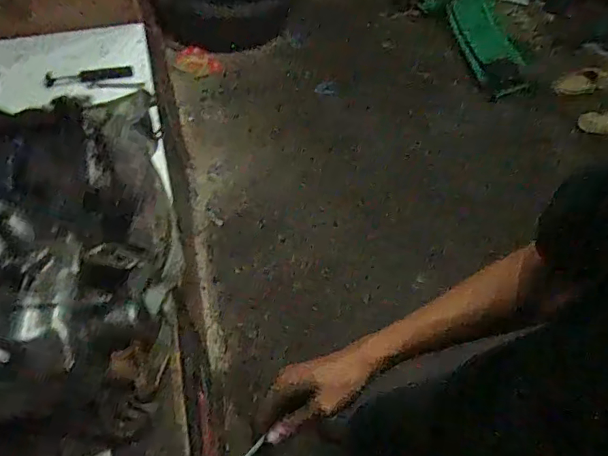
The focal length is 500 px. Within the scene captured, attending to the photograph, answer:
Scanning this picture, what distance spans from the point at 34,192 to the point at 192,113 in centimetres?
103.2

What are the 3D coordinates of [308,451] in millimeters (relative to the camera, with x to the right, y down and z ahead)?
(4, 205, 450)

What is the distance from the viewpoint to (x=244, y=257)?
1557 millimetres

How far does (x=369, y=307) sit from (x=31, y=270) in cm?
112.8

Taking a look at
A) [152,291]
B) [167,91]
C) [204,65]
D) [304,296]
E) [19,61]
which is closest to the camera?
[152,291]

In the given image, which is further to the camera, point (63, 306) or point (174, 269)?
point (174, 269)

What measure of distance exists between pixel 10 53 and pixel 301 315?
989 millimetres

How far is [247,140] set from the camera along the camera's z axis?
1.774 m

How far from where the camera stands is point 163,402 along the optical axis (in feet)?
2.282

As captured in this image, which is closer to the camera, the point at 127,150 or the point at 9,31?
the point at 127,150

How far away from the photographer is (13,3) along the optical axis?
98.2 cm

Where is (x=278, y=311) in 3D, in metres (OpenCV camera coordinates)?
(-0.078, 0.256, 1.504)

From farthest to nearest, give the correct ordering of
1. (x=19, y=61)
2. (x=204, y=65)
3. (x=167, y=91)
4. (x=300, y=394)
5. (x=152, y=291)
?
(x=204, y=65)
(x=167, y=91)
(x=19, y=61)
(x=152, y=291)
(x=300, y=394)

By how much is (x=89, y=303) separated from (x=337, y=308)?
3.485ft

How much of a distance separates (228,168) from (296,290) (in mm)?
480

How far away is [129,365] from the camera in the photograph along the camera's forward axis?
0.684m

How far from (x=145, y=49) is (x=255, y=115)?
750 millimetres

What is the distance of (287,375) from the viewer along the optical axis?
47.5cm

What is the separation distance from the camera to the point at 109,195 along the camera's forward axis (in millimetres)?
782

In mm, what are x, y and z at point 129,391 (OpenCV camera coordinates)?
(-241, 226, 672)

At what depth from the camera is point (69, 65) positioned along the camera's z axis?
1.000 meters

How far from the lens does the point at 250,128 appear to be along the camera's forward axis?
5.836 feet

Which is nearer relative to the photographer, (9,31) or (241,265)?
(9,31)
